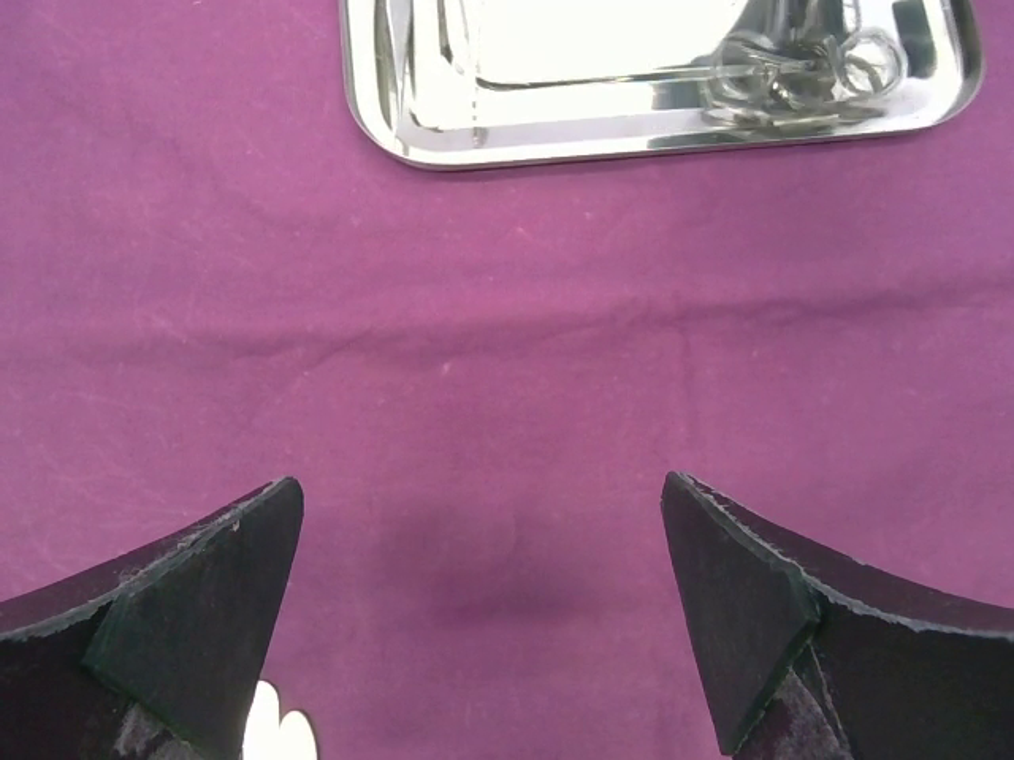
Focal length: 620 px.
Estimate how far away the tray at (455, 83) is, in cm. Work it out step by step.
True size: about 24.7 cm
Opposite edges: (346, 83), (978, 83)
Size in pixels = 978 - 346 = 632 px
Depth = focal length * true size / size in pixels = 620 * 24.7 / 632 = 24.2 cm
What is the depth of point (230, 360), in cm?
21.3
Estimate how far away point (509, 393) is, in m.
0.22
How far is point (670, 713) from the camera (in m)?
0.20
